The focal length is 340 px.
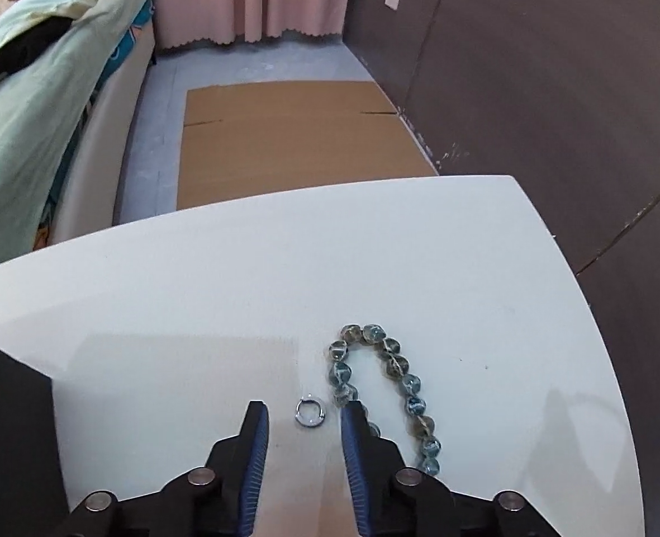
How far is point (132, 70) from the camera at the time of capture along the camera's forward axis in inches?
29.79

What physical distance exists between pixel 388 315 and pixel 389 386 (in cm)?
3.5

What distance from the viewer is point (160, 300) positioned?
15.1 centimetres

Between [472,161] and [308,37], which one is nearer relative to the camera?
[472,161]

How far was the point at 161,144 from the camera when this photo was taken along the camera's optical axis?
861 mm

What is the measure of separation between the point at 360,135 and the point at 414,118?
0.193 metres

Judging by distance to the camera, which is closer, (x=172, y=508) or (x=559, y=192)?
(x=172, y=508)

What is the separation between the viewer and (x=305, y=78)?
112.9cm

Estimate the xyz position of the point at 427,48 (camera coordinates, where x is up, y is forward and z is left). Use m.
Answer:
(0.645, 0.822, -0.290)

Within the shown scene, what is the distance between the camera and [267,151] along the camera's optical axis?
2.866ft

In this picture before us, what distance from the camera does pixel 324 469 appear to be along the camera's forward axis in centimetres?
12.2

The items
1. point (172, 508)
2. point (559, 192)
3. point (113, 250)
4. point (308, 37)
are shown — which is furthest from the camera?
point (308, 37)

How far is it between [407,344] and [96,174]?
1.987ft

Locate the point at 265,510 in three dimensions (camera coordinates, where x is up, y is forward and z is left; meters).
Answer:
(-0.095, 0.110, 0.024)

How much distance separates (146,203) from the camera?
0.738 metres

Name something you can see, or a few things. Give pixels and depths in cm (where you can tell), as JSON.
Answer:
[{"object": "black box", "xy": [12, 437]}, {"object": "small silver ring", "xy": [309, 413]}, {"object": "white table", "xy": [199, 291], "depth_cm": 15.6}]

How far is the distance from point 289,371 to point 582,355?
0.177 meters

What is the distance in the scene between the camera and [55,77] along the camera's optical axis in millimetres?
328
